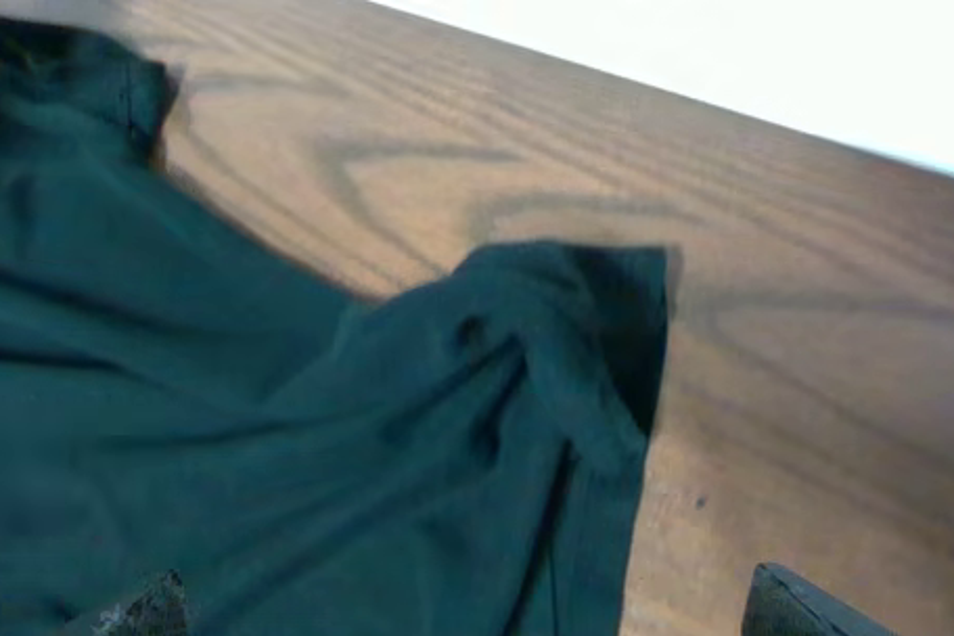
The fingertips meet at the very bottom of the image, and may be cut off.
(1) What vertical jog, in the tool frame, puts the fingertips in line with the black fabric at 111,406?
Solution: The up/down move of the end effector in its own frame that lines it up with the black fabric at 111,406 is 7.7cm down.
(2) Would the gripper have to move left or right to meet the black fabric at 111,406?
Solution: Horizontally, the black fabric at 111,406 is offset from the gripper to the left.
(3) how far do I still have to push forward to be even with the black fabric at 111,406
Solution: Counting only the direction the gripper points, the black fabric at 111,406 is ahead of the jaw tips by 21.4cm.
